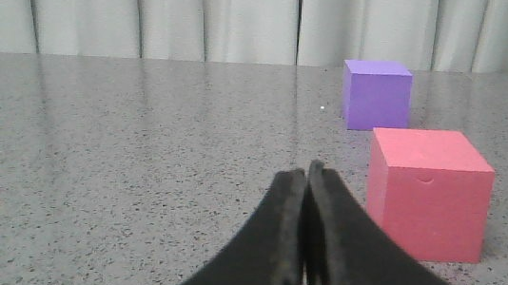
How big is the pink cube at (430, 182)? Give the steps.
Real size ≈ 8.2 cm
Edge pixels: (424, 260), (435, 130)
Apparent size = √((435 − 424)² + (260 − 130)²) = 130 px
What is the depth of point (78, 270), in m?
0.255
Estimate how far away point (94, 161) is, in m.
0.382
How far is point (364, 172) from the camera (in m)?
0.384
